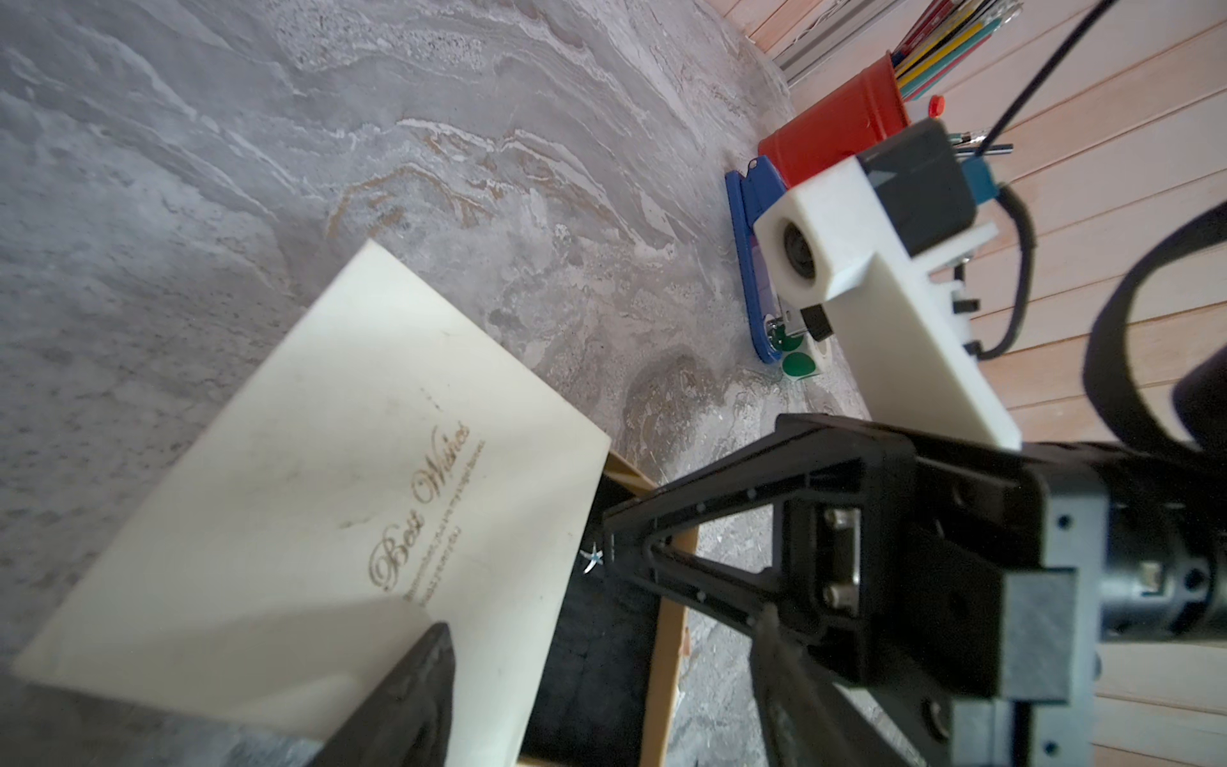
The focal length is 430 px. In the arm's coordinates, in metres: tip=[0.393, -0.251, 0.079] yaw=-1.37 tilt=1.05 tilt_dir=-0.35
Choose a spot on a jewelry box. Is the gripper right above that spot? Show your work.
Jewelry box: pixel (317, 477)
Where the gripper would land: (531, 624)
Gap right in the image ≈ -0.055 m
Gap up in the image ≈ 0.030 m
Image right, in the arm's axes = (cos(yaw), sin(yaw)) = (cos(-1.37), sin(-1.37)) = (0.199, -0.980)
Image up, in the arm's axes = (-sin(yaw), cos(yaw)) = (0.980, 0.199)
Move = gap right × image right + gap up × image up = -0.055 × (0.199, -0.980) + 0.030 × (0.980, 0.199) = (0.018, 0.060) m
New position = tip + move = (0.393, -0.251) + (0.018, 0.060) = (0.411, -0.191) m
Distance to move = √(0.018² + 0.060²) = 0.063 m
Lined up (within 0.02 m)? 0.063 ≥ 0.02, so no
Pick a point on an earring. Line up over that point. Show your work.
Earring: pixel (592, 557)
Where the gripper would land: (531, 624)
Gap right in the image ≈ 0.032 m
Gap up in the image ≈ 0.016 m
Image right, in the arm's axes = (cos(yaw), sin(yaw)) = (cos(-1.37), sin(-1.37)) = (0.199, -0.980)
Image up, in the arm's axes = (-sin(yaw), cos(yaw)) = (0.980, 0.199)
Move = gap right × image right + gap up × image up = 0.032 × (0.199, -0.980) + 0.016 × (0.980, 0.199) = (0.022, -0.028) m
New position = tip + move = (0.393, -0.251) + (0.022, -0.028) = (0.415, -0.279) m
Distance to move = √(0.022² + (-0.028)²) = 0.036 m
Lined up before moving (within 0.02 m)? 0.036 ≥ 0.02, so no
